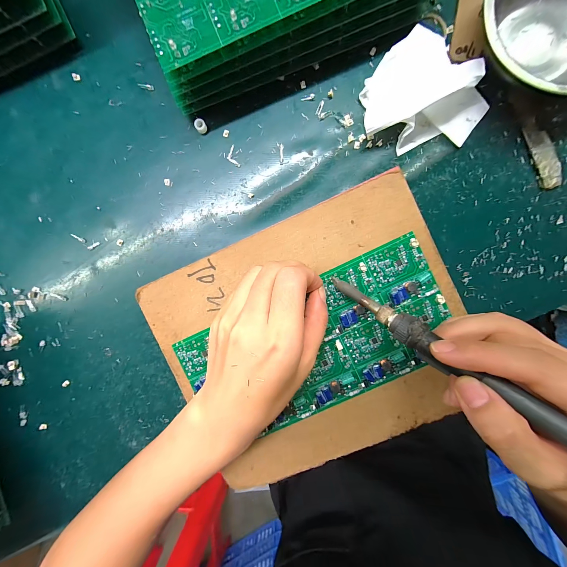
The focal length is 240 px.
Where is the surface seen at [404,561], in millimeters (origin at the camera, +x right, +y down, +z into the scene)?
(96, 220, 193)

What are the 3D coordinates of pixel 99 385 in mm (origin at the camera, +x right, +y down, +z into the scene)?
(-188, 104, 248)

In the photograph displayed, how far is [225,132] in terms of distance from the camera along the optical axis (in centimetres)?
22.6

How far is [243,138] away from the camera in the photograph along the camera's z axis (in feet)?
0.743

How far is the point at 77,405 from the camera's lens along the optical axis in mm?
250

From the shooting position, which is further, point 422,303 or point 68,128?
point 68,128

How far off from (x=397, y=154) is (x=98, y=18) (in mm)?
305

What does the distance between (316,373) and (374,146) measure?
21.0cm

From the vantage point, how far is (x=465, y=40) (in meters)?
0.212

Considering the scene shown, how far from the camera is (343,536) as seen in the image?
242mm

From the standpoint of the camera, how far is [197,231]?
0.234 meters

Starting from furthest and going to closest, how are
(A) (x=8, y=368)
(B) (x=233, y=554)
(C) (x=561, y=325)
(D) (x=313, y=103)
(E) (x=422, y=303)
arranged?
(B) (x=233, y=554), (C) (x=561, y=325), (A) (x=8, y=368), (D) (x=313, y=103), (E) (x=422, y=303)

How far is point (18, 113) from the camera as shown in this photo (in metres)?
0.234

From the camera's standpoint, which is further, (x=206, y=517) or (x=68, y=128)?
(x=206, y=517)

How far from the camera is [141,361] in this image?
0.797 feet

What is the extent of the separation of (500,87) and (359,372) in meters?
0.278

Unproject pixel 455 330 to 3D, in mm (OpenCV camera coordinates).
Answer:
(110, 30, 155)

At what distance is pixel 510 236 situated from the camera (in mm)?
221

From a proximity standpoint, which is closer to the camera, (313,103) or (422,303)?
(422,303)

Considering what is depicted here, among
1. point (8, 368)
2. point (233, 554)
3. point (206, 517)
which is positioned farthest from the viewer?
point (233, 554)

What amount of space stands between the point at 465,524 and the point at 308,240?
261mm

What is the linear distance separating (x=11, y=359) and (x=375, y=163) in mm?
409

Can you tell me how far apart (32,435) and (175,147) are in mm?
329
